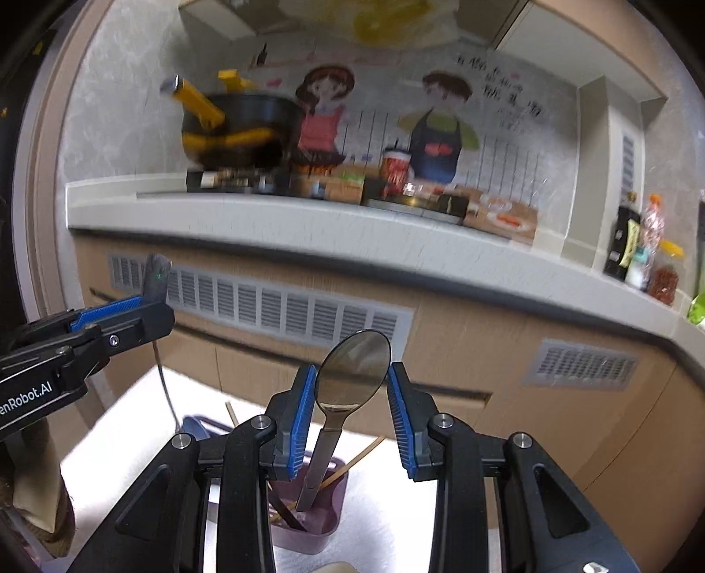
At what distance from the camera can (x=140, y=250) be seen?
36.4 cm

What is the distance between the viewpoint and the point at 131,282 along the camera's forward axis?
0.392m

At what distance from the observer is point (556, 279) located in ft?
0.819

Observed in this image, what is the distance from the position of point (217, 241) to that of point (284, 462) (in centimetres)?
33.7

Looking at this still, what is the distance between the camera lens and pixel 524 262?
9.93 inches

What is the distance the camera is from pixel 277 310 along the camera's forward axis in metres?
0.352

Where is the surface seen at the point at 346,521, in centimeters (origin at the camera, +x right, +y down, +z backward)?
(-0.5, 27.4, -25.2)

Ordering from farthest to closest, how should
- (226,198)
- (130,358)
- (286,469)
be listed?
1. (130,358)
2. (226,198)
3. (286,469)

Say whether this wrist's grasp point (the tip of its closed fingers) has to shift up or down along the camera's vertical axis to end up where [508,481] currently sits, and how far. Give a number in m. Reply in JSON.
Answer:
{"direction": "down", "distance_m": 0.018}

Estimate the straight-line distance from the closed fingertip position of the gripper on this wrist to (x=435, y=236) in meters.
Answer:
0.188

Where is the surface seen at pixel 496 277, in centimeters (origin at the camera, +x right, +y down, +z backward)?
(15.9, -2.4, -26.5)

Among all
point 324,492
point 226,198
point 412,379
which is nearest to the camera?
point 324,492

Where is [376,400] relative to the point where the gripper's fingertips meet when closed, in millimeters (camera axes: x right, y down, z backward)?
(38, 112, -249)

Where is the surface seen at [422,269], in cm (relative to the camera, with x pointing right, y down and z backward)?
(7.6, -3.1, -27.9)

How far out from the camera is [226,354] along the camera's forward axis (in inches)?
15.85

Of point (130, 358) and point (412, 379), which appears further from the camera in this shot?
point (130, 358)

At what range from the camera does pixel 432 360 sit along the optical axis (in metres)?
0.340

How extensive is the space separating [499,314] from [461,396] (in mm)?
142

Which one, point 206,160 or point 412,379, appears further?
point 206,160

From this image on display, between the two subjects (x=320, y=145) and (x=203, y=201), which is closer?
(x=203, y=201)

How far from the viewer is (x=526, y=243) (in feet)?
2.431

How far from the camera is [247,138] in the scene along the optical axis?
1.476 ft

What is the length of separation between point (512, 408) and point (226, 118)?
725 mm

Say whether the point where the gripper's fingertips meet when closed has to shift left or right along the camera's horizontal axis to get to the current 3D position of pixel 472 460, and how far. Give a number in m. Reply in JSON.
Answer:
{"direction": "right", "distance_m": 0.032}

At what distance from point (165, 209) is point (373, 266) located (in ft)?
0.985

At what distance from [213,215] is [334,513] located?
351mm

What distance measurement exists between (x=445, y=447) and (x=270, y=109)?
1.965ft
